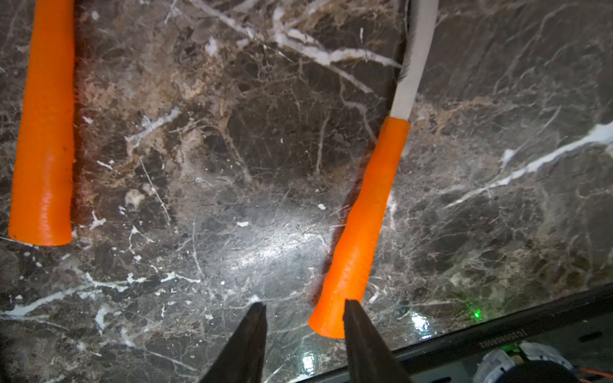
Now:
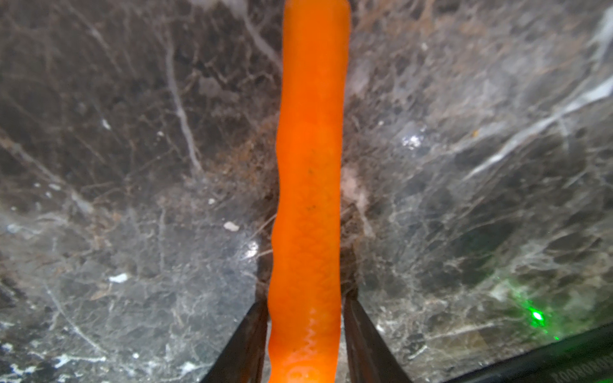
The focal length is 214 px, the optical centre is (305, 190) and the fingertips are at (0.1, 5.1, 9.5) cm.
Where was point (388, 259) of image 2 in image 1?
[399, 245]
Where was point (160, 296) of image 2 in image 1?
[261, 241]
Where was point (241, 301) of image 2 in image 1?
[309, 255]
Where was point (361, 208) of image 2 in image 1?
[391, 212]
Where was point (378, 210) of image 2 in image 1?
[400, 215]
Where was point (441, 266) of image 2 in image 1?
[426, 255]
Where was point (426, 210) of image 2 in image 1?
[423, 220]
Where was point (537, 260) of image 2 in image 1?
[475, 262]
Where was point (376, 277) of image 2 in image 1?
[390, 255]
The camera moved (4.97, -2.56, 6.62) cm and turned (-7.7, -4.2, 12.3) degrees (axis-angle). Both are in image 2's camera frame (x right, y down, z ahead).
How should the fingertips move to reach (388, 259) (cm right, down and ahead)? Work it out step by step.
Same point in image 1: (399, 245)
Lens distortion: small
Corrected for the turn = (399, 245) rotated by (7.7, 4.2, -12.3) degrees = (423, 194)
Shift in y = 194 - 259 = -65 px
Pixels from centre = 194 - 190 = 4 px
Depth = (focal length * move down - pixels from centre * move ahead) / shift = (214 * (-2.56) - 4 * 6.62) / (-65) = (-547.84 - 26.48) / (-65) = -574.32 / (-65) = 8.8 cm
Right of the camera = (x - centre x) * depth / focal length = (388 - 305) * 8.8 / 214 = 3.4 cm
Down from the camera = (y - centre y) * depth / focal length = (259 - 190) * 8.8 / 214 = 2.8 cm
From the fingertips = (right, down, depth) - fingertips = (3.4, 2.8, 8.8) - (0.1, 5.1, 9.5) = (3.3, -2.3, -0.7) cm
If I closed now, would that point be between the fingertips? no
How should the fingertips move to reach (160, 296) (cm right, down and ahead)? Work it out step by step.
Same point in image 1: (261, 241)
Lens distortion: small
Corrected for the turn = (261, 241) rotated by (7.7, 4.2, -12.3) degrees = (286, 217)
Shift in x = 286 - 160 = 126 px
Pixels from centre = 286 - 305 = -19 px
Depth = (focal length * move right - pixels from centre * move ahead) / shift = (214 * 4.97 - (-19) * 6.62) / 126 = (1063.58 - (-125.78)) / 126 = 1189.36 / 126 = 9.4 cm
Right of the camera: about -6.4 cm
Down from the camera: about 4.4 cm
From the fingertips = (right, down, depth) - fingertips = (-6.4, 4.4, 9.4) - (0.1, 5.1, 9.5) = (-6.5, -0.7, -0.1) cm
If I closed now, would that point be between the fingertips? no
